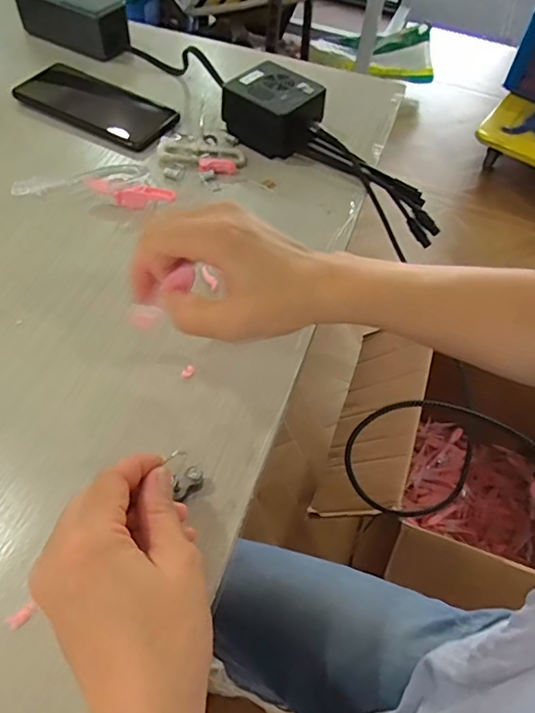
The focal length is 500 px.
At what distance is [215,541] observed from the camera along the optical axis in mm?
285

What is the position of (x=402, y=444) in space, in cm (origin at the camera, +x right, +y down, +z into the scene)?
(19.6, 12.8, 73.3)

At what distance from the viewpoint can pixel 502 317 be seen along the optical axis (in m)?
0.299

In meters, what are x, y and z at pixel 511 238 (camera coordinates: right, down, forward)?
(0.774, -0.377, 1.601)

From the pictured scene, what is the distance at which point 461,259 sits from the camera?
162.3 cm

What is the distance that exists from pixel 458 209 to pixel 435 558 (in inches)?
52.73

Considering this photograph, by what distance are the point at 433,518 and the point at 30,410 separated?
0.856 meters

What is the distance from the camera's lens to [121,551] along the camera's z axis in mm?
199

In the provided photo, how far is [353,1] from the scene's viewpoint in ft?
7.185

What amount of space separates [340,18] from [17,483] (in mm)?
2433

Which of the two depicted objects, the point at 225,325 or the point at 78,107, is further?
the point at 78,107

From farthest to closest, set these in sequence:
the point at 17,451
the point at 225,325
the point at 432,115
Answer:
the point at 432,115, the point at 17,451, the point at 225,325

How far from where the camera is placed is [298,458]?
108.6 centimetres

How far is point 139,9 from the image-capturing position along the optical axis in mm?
1583

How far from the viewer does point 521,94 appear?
1.748 meters

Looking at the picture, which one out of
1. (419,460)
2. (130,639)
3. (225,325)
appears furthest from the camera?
(419,460)

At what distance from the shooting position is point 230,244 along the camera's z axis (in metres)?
0.256

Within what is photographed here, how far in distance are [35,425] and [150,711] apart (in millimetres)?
199

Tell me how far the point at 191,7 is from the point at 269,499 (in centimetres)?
130.2

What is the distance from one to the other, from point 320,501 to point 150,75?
2.123 feet

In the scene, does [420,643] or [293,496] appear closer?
[420,643]

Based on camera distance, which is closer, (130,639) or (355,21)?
(130,639)

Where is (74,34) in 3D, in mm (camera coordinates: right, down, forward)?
(-219, -366, 572)
